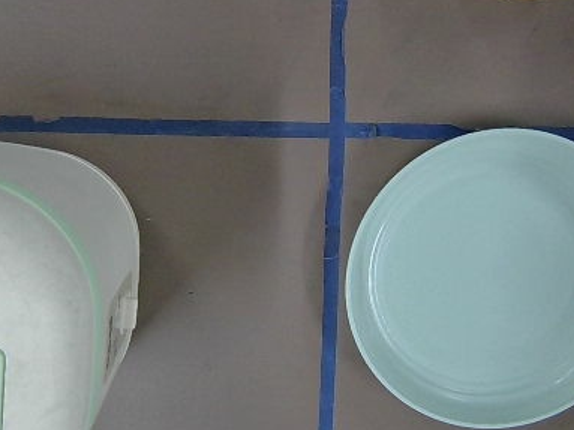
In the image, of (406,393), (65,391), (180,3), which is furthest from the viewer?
(406,393)

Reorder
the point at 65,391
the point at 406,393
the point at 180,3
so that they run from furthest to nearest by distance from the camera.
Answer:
the point at 406,393 > the point at 180,3 > the point at 65,391

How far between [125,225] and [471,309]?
23.1 centimetres

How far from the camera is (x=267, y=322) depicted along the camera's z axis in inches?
18.39

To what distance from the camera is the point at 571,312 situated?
46.0 centimetres

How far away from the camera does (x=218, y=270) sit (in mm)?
459

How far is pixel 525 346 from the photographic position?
46.5 cm

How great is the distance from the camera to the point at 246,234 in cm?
45.4

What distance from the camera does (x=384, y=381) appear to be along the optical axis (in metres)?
0.450

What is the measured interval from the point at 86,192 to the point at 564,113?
29.8 centimetres

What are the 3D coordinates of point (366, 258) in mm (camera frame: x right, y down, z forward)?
(51, 28, 441)

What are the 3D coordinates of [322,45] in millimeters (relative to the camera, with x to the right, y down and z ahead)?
(22, -106, 430)

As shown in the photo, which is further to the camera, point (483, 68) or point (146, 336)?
point (146, 336)

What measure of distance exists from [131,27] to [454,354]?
11.70 inches

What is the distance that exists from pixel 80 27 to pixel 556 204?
0.320 meters

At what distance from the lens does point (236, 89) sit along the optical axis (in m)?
0.435

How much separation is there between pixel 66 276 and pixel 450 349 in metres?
0.274

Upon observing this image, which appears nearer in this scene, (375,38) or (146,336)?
(375,38)

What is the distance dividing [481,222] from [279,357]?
162mm

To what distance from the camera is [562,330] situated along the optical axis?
0.463m

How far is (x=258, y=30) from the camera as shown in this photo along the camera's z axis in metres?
0.428

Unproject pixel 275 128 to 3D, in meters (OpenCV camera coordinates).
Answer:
(-0.008, -0.055, 0.440)
